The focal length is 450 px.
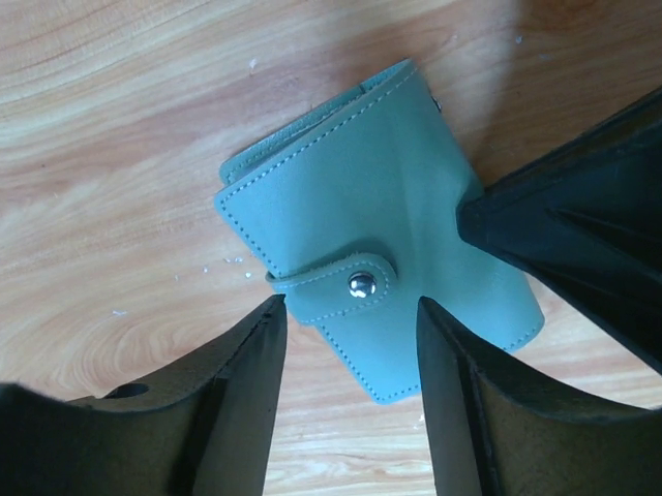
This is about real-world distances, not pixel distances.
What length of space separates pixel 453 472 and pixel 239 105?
0.417 feet

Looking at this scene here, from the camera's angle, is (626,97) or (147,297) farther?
(147,297)

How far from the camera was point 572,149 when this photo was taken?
109 mm

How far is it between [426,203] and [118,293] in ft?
0.469

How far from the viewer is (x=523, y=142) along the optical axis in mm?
143

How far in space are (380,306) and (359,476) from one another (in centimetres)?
12.8

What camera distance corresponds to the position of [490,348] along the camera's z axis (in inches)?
3.87

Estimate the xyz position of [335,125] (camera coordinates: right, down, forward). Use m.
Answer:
(0.002, -0.036, 0.132)

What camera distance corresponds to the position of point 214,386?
76 millimetres

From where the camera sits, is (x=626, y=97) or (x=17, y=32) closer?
(x=626, y=97)

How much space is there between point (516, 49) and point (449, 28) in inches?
0.83

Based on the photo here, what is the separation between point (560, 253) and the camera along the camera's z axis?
0.391ft

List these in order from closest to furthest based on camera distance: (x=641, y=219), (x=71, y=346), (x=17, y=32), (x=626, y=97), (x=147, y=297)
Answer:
(x=641, y=219), (x=626, y=97), (x=17, y=32), (x=147, y=297), (x=71, y=346)

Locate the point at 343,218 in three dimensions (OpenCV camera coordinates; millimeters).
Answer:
(4, -9, 143)

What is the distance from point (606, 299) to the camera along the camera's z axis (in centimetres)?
11.4

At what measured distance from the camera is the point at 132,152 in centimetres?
16.9

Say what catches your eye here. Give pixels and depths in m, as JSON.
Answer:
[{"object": "wallet", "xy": [363, 185], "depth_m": 0.139}, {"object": "snap strap", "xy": [332, 289], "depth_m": 0.152}, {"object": "wood table", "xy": [63, 154], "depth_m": 0.174}]

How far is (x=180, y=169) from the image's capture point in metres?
0.169
